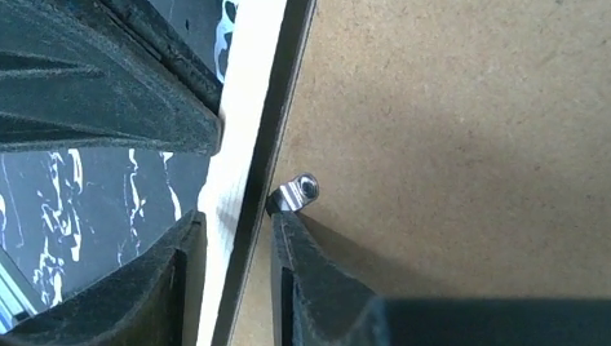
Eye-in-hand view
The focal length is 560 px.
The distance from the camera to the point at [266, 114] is 138 mm.
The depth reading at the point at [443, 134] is 111 mm.
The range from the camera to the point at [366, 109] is 121 mm.
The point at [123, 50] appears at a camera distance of 122 mm.
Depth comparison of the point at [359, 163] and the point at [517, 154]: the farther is the point at [359, 163].
